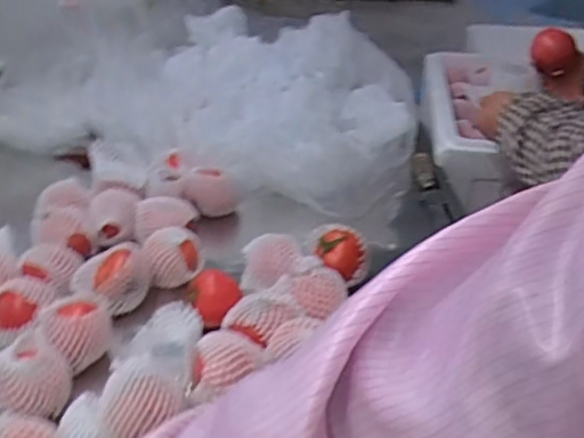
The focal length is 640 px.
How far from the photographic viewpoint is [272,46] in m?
1.004

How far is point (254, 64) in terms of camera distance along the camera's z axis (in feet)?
3.293

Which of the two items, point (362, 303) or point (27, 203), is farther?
point (27, 203)

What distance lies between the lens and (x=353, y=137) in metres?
0.965

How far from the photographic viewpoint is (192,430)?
1.101ft

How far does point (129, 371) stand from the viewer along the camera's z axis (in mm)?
570

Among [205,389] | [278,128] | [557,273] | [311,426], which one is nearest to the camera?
[557,273]

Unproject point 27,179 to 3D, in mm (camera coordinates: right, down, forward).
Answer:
(-443, -66, 1065)

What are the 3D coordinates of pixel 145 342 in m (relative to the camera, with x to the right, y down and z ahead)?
(-0.153, 0.129, 0.663)

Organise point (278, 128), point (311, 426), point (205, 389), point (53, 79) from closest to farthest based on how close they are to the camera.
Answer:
1. point (311, 426)
2. point (205, 389)
3. point (278, 128)
4. point (53, 79)

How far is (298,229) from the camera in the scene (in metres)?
0.919

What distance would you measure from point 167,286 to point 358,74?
1.602 ft

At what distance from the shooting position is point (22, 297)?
670mm

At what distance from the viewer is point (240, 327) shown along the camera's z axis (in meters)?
0.657

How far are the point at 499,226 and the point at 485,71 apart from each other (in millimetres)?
1032

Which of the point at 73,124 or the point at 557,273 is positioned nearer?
the point at 557,273

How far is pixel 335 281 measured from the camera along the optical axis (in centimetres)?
72.2

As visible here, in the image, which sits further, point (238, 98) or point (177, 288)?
point (238, 98)

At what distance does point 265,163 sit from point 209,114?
148 millimetres

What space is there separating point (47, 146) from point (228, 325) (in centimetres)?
54.6

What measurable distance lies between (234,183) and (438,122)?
474 millimetres

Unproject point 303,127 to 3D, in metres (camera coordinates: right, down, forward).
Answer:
(0.017, -0.129, 0.899)

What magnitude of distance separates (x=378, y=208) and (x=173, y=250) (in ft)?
1.133
